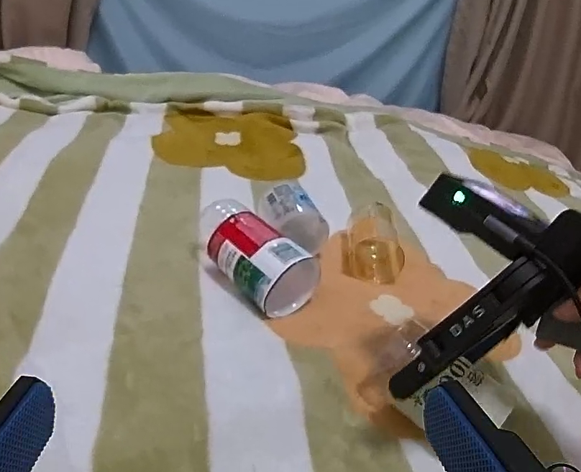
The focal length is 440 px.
foreground pick, the point at (482, 268) vs the blanket seen at (134, 391) ... The blanket seen at (134, 391).
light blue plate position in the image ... Not in view.
the point at (315, 287) camera depth ... 410 mm.
farther of the point at (285, 187) and the point at (341, 67) ... The point at (341, 67).
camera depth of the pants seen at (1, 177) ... Pants not found.
the amber cup seen at (374, 247) distance to camera ... 476 mm.
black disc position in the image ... No black disc visible.
